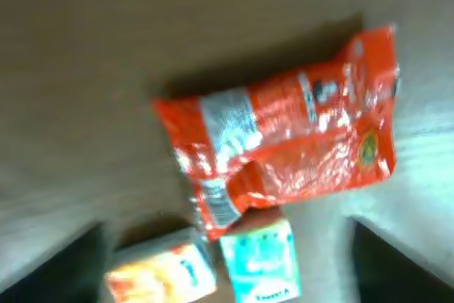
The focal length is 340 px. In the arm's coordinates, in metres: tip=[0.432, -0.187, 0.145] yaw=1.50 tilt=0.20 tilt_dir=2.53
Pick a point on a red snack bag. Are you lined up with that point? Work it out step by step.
Red snack bag: at (283, 140)
Where the gripper would land: (208, 114)
Error right in the image ~ 0.048 m
Error up in the image ~ -0.018 m
Image right, in the arm's axes = (cos(yaw), sin(yaw)) = (cos(1.50), sin(1.50)) = (0.071, 0.997)
Image up, in the arm's axes = (-sin(yaw), cos(yaw)) = (-0.997, 0.071)
Move = error right * image right + error up * image up = 0.048 * (0.071, 0.997) + (-0.018) * (-0.997, 0.071) = (0.021, 0.047) m
Target = tip + move = (0.432, -0.187) + (0.021, 0.047) = (0.453, -0.140) m
Distance to move = sqrt(0.021**2 + 0.047**2) = 0.051 m
Lined up (within 0.02 m)? 0.051 >= 0.02, so no
